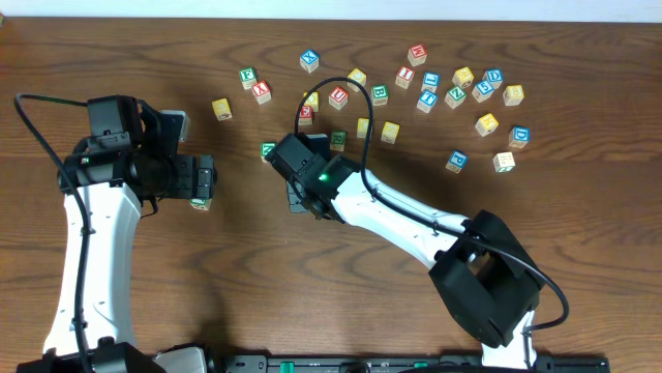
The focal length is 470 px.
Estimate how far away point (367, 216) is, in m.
0.567
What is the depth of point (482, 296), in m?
0.473
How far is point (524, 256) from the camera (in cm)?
49.2
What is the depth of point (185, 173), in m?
0.690
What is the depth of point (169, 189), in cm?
68.3
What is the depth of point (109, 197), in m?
0.488
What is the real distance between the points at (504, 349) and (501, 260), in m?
0.119
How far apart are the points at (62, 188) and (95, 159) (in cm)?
4.5
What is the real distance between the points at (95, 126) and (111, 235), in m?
0.173
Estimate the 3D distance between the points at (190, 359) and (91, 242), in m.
0.264
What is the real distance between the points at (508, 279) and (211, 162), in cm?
44.6
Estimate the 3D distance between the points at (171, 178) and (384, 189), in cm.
30.9
